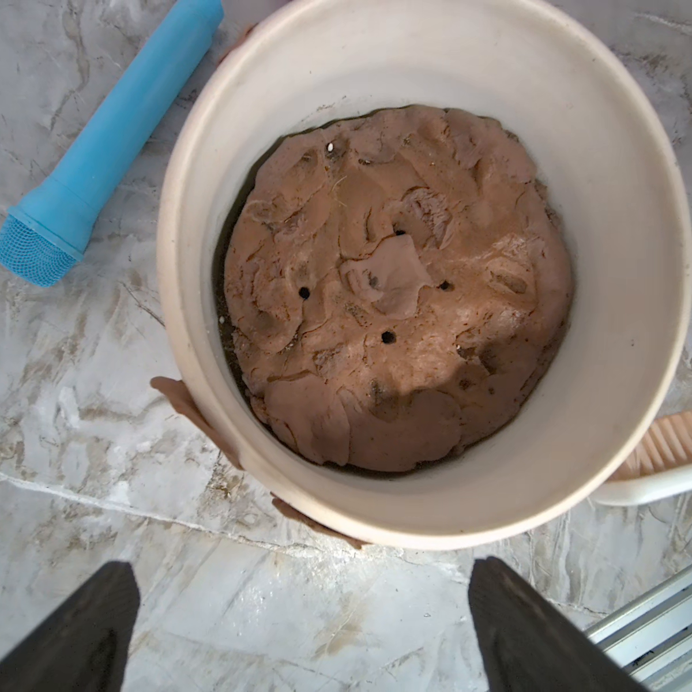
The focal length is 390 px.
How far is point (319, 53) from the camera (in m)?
0.157
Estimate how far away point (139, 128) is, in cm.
27.7
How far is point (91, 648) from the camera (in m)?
0.074
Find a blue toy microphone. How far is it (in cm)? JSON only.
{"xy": [106, 150], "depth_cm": 26.9}
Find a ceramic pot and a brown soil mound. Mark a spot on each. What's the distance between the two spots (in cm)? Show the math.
Ceramic pot: pixel (627, 179), depth ~ 15.7 cm
Brown soil mound: pixel (394, 287), depth ~ 19.6 cm
Offset in the image plane ~ 9.3 cm
Depth offset = 19.6 - 15.7 = 3.9 cm
Distance = sqrt(offset in the image plane**2 + depth offset**2) = sqrt(9.3**2 + 3.9**2) = 10.1 cm
